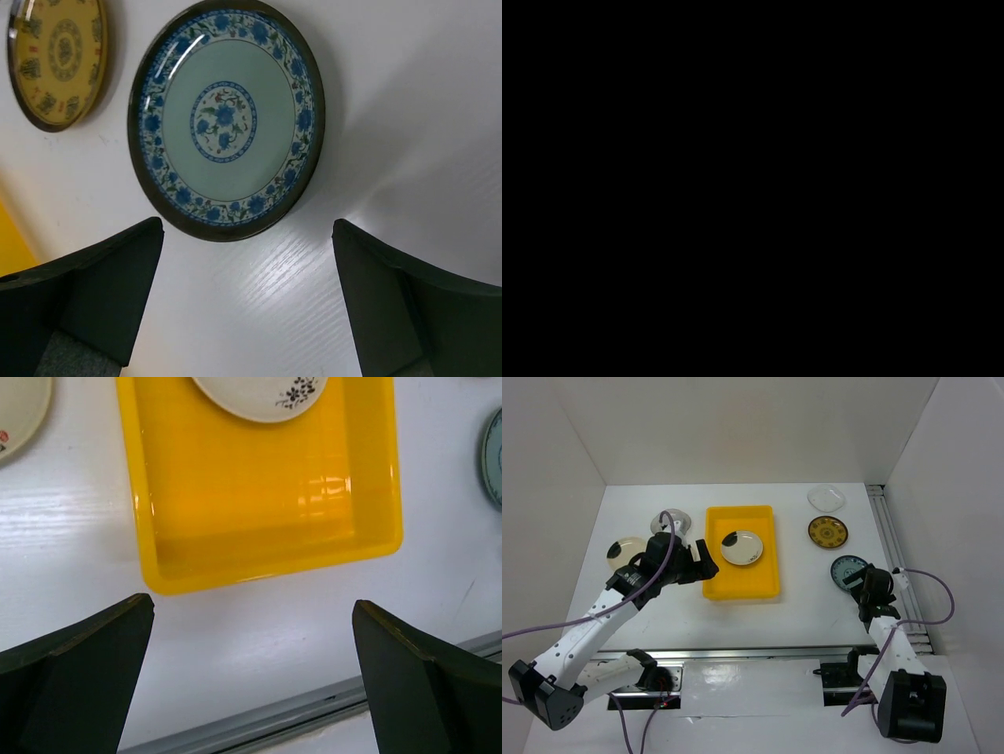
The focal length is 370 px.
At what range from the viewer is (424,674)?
3.17 inches

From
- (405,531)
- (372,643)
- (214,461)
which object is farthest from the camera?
(405,531)

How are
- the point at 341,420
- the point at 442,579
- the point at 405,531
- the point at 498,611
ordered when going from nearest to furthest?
the point at 341,420 → the point at 405,531 → the point at 442,579 → the point at 498,611

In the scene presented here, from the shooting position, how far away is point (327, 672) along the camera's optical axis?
410 mm

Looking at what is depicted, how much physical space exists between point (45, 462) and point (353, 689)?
1.250 feet

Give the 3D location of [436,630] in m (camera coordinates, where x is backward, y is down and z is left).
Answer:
(-0.471, 0.085, -0.241)

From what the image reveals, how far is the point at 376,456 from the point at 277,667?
23.5 cm

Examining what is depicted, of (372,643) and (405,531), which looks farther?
(405,531)

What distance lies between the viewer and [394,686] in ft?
0.326

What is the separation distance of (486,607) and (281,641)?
323 millimetres

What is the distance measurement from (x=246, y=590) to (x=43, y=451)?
20.6 centimetres

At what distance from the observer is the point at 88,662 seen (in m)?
0.100

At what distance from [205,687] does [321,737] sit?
14.9 centimetres

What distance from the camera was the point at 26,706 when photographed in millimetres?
75

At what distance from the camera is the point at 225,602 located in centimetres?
35.8

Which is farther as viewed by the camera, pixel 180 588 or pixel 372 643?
pixel 180 588

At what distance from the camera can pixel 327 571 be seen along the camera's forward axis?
399mm

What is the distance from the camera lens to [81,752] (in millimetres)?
97

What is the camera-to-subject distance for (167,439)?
1.062 ft

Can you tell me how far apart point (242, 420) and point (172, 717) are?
0.937 feet

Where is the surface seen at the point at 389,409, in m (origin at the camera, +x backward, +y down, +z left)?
(-0.340, -0.146, -0.129)

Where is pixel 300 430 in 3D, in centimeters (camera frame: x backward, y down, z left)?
(-37.1, -13.6, -5.0)

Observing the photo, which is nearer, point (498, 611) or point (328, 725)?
point (328, 725)
